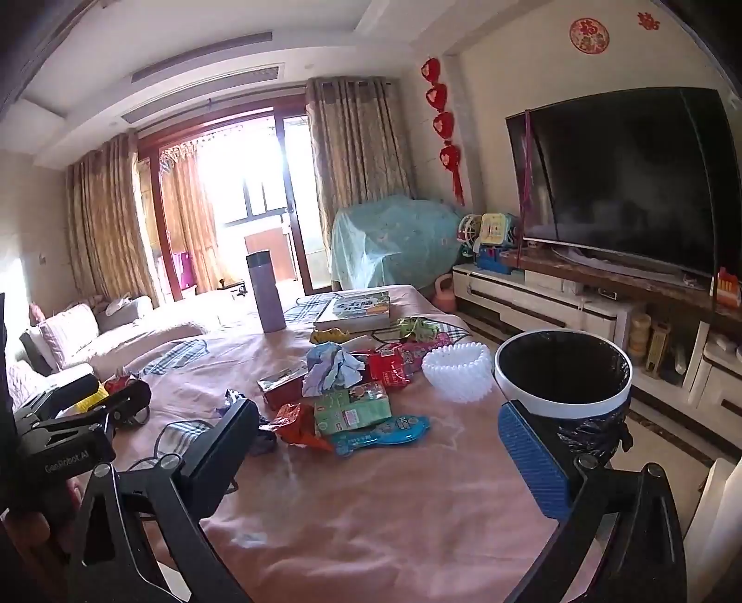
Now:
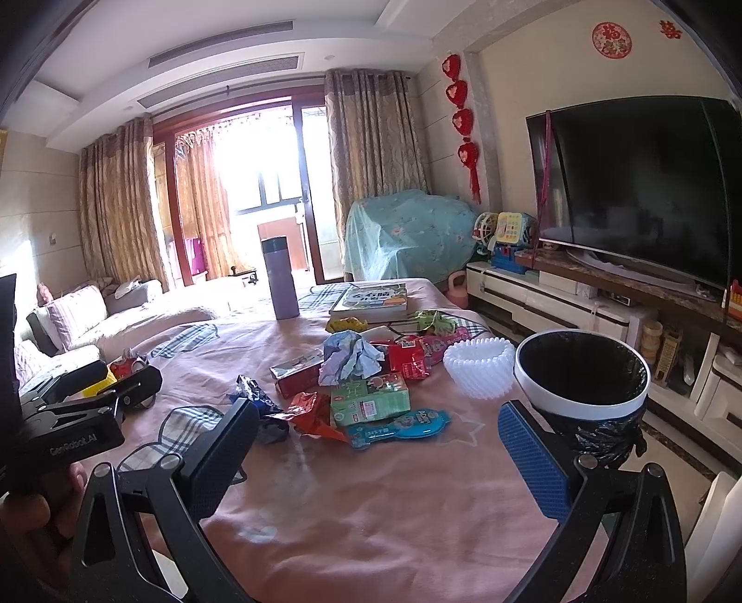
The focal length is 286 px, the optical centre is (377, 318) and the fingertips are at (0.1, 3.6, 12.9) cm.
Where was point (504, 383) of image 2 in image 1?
[483, 387]
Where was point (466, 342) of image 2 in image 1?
[444, 348]
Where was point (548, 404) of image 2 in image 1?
[529, 406]
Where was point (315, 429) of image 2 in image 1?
[300, 439]
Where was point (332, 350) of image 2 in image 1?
[314, 362]
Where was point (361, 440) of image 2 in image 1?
[344, 448]
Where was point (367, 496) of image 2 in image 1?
[351, 501]
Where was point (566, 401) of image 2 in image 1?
[546, 402]
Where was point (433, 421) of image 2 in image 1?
[413, 427]
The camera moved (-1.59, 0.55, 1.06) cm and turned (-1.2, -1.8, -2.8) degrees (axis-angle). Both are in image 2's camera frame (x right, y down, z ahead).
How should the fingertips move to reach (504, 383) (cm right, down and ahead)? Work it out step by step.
Match in image 1: (483, 387)
Lens distortion: too large to triangulate
Depth ≈ 28.8 cm
Right of the camera ≈ 14.0 cm
Down from the camera ≈ 7.2 cm
Offset = (right, down, depth) − fingertips = (14.0, 7.2, 28.8) − (0.1, 3.6, 12.9) = (13.9, 3.6, 15.9) cm
Would closing now pinch that exact spot? no
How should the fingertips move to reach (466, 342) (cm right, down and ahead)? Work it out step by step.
Match in image 1: (444, 348)
Lens distortion: too large to triangulate
Depth ≈ 32.8 cm
Right of the camera ≈ 10.7 cm
Down from the camera ≈ 2.8 cm
Offset = (right, down, depth) − fingertips = (10.7, 2.8, 32.8) − (0.1, 3.6, 12.9) = (10.6, -0.8, 19.9) cm
Would closing now pinch that exact spot? no
